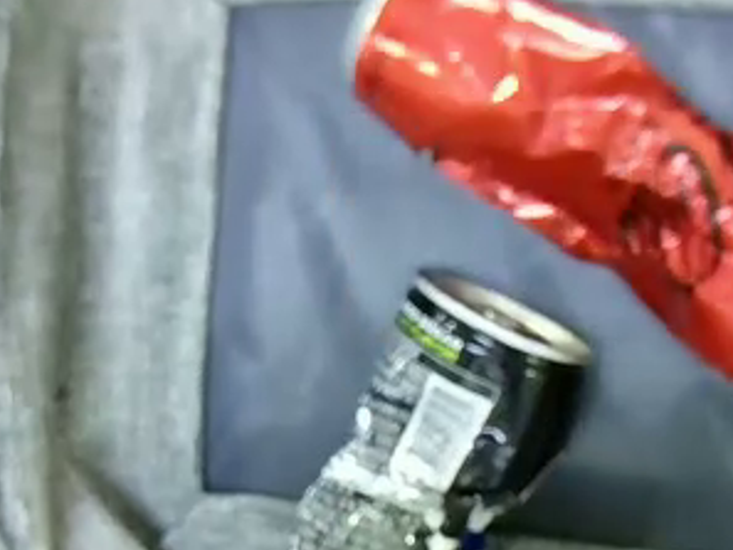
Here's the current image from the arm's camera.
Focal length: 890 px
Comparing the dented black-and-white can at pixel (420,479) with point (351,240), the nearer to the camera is the dented black-and-white can at pixel (420,479).
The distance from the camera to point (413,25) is 0.205 m.
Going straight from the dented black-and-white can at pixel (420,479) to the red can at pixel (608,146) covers 0.094 m.
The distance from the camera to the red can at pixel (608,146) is 0.196 m.
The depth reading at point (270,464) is 0.280 m.
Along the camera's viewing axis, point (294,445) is 0.277 m out.
